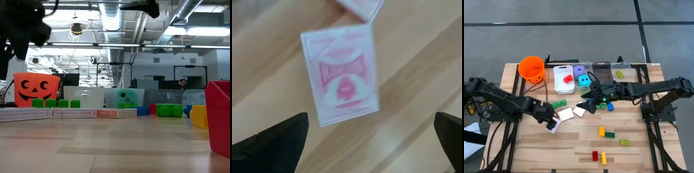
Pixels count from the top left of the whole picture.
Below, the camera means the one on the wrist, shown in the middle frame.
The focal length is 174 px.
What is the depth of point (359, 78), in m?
0.17
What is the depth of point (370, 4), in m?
0.15
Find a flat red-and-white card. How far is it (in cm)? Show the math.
Pixel: (340, 73)
Edges: (335, 28), (350, 118)
Size in the image = sqrt((350 - 335)^2 + (118 - 28)^2) = 91 px
Actual size ≈ 9.1 cm
Depth = focal length * actual size / size in the image = 174 * 9.1 / 91 = 17.4 cm
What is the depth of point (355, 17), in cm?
17.3
